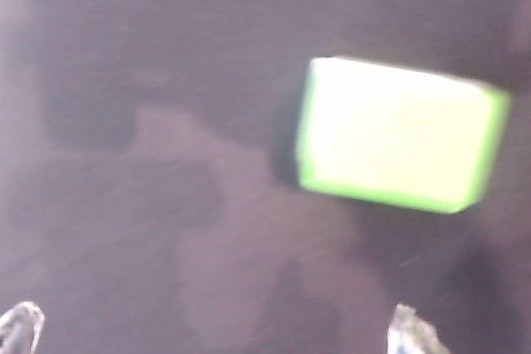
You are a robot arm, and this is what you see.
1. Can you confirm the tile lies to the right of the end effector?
yep
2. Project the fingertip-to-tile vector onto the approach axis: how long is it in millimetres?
44 millimeters
